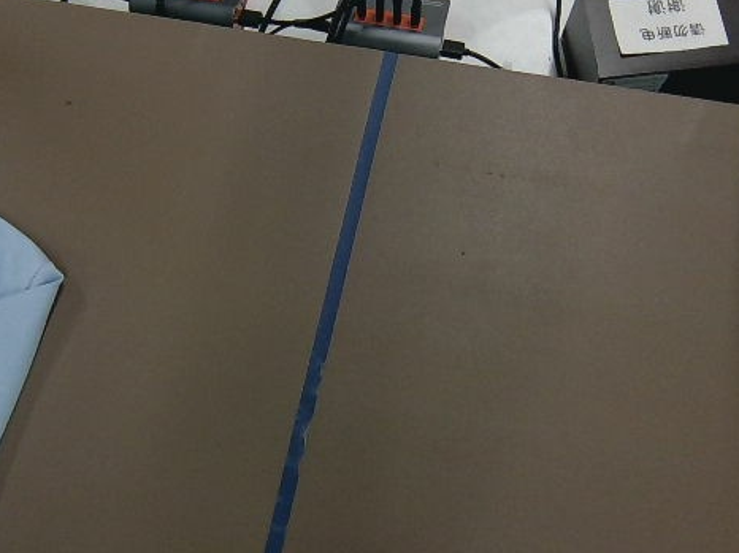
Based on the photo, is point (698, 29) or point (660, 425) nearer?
point (660, 425)

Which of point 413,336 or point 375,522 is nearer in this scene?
point 375,522

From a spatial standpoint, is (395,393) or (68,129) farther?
(68,129)

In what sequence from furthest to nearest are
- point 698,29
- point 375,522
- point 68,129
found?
1. point 698,29
2. point 68,129
3. point 375,522

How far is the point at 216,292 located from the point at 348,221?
0.10 m

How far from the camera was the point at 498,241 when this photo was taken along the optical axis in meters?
0.47

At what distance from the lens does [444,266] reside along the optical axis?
470 mm

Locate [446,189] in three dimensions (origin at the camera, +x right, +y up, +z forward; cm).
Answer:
(5.1, 5.8, 48.3)

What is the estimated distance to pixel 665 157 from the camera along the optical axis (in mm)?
484

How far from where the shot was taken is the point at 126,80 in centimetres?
51.3

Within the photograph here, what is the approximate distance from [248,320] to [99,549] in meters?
0.16

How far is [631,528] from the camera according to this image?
426 millimetres

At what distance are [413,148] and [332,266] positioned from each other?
0.322 feet

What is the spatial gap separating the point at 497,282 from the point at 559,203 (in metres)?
0.07

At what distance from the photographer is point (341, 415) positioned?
447 millimetres

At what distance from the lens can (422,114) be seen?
497 millimetres

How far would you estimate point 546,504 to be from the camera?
1.414 feet

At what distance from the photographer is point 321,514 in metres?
0.43

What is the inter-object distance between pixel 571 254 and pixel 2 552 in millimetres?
391

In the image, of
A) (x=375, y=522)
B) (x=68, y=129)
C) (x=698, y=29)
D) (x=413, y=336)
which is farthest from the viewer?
(x=698, y=29)

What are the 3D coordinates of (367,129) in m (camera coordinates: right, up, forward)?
(-0.002, 0.100, 0.496)

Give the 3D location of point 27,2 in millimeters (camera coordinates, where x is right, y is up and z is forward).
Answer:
(-253, 203, 532)

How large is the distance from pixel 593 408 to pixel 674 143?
0.18 meters
